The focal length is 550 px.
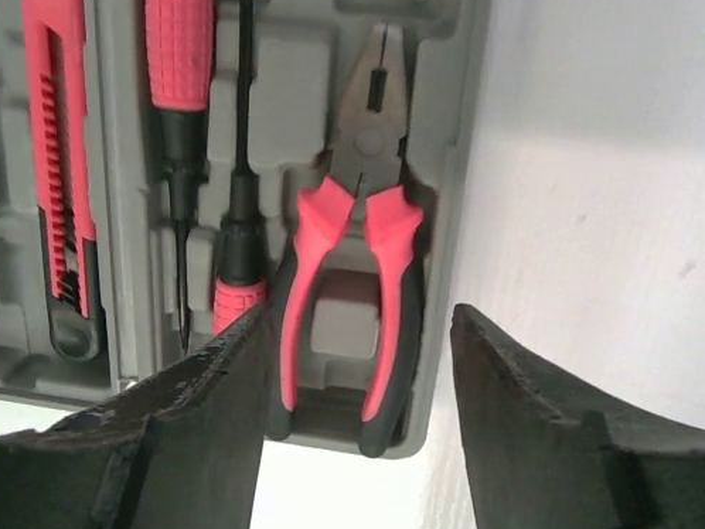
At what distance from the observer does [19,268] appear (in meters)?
0.238

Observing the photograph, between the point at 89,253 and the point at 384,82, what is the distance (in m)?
0.134

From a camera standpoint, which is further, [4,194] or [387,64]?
[4,194]

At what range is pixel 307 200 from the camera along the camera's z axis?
19.1 centimetres

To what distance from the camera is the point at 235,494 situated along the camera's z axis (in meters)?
0.104

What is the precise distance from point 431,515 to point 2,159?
0.245m

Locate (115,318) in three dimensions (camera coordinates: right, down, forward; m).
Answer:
(-0.096, 0.022, 0.226)

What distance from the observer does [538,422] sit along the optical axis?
0.249ft

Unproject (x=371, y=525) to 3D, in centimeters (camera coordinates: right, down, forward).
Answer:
(1.0, 12.9, 27.5)

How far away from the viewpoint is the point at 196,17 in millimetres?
182

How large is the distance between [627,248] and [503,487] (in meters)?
0.148

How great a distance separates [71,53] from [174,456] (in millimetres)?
178

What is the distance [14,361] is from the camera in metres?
0.250

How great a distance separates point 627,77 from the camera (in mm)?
190

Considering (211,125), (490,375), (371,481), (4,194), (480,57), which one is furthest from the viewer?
(371,481)

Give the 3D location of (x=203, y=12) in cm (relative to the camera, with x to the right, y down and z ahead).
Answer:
(-5.0, -8.4, 18.3)

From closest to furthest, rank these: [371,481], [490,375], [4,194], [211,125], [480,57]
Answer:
[490,375] < [480,57] < [211,125] < [4,194] < [371,481]

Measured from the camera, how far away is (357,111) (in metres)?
0.186

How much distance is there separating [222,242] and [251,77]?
6.4cm

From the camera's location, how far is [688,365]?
224 mm

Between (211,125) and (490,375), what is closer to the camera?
(490,375)

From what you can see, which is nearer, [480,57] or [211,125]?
[480,57]

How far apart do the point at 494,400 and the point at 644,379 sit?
162 millimetres
